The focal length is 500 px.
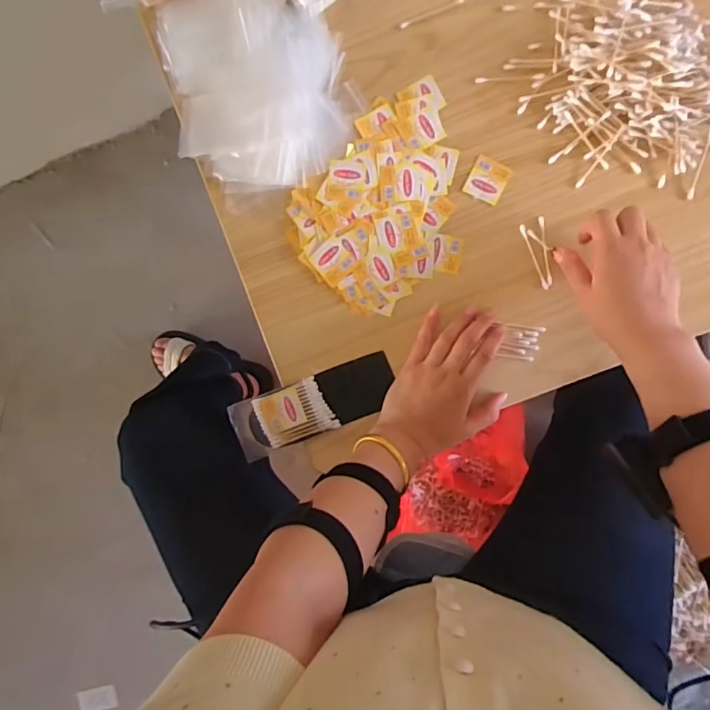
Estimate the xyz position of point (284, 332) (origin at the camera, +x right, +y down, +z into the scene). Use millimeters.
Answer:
(-78, -25, 551)

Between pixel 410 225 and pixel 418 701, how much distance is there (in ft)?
1.365

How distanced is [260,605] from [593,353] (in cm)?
39.5

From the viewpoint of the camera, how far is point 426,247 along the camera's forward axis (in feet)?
1.727

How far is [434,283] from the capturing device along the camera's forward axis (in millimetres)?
529

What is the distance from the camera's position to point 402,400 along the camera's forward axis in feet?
1.682

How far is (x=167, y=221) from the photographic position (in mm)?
1077

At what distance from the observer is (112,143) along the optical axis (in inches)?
40.87

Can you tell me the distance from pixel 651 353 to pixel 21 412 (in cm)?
120.0

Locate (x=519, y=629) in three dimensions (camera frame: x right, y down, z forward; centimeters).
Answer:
(10.2, 16.9, 30.6)

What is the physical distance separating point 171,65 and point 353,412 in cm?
41.8

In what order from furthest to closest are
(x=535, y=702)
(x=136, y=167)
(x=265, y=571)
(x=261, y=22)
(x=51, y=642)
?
1. (x=51, y=642)
2. (x=136, y=167)
3. (x=261, y=22)
4. (x=265, y=571)
5. (x=535, y=702)

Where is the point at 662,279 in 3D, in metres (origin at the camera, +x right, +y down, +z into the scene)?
(0.264, -0.065, 0.425)

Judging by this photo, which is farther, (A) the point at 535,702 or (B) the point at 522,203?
(B) the point at 522,203

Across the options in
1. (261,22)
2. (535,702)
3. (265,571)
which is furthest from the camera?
(261,22)

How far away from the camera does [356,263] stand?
52.7 centimetres

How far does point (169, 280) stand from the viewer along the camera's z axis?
3.564 ft

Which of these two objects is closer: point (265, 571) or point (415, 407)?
point (265, 571)

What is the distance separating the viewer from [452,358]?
492mm

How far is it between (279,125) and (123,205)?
0.698 meters

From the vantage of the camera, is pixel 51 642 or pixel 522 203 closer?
pixel 522 203

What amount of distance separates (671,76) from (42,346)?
1.150m

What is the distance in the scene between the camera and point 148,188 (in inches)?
41.82
